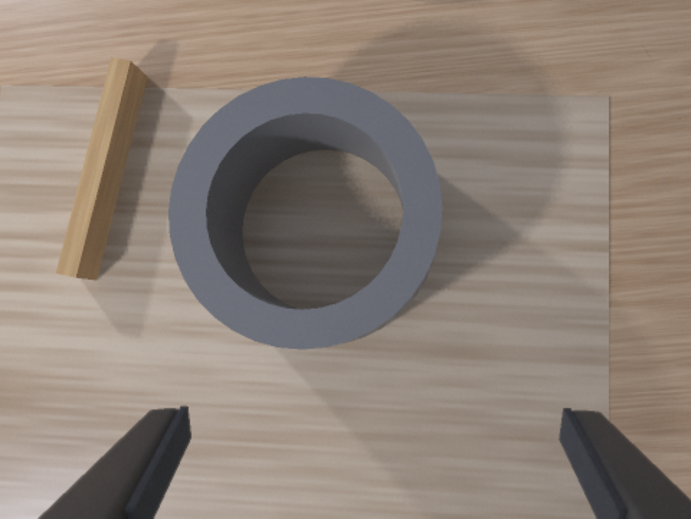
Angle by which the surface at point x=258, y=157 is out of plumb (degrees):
0 degrees
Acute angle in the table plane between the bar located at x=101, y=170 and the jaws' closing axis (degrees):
79 degrees
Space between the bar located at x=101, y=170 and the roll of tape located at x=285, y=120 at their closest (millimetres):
47 millimetres
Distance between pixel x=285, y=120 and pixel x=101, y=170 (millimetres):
94 millimetres
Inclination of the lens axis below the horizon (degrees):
81 degrees
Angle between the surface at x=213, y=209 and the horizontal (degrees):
90 degrees
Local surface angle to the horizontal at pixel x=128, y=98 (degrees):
89 degrees
